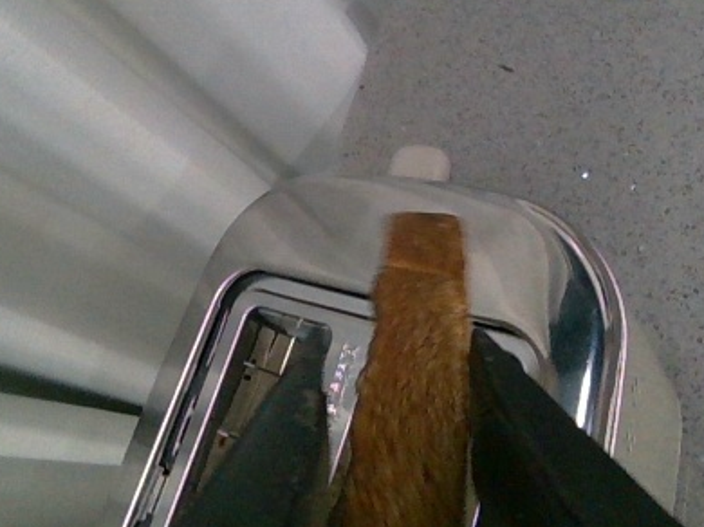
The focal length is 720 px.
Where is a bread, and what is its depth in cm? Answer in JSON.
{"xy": [408, 414], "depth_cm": 9.0}
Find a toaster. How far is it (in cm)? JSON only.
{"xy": [564, 305], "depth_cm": 19.6}
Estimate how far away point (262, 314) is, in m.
0.25
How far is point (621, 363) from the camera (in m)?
0.19
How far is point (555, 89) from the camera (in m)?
0.43
